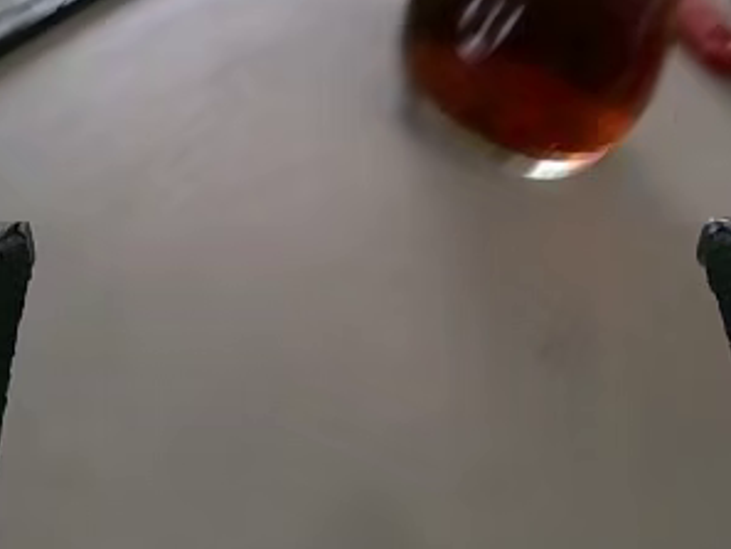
Which of the two, pixel (404, 284) or pixel (555, 188), is further from the camera? -> Pixel (555, 188) sits farther back.
Could you estimate how far pixel (111, 225) is from the camera? Roughly is fine. -> Pixel (111, 225) sits about 16 cm away.
Depth reading at pixel (646, 40)? Roughly is fine. -> Looks like 21 cm.
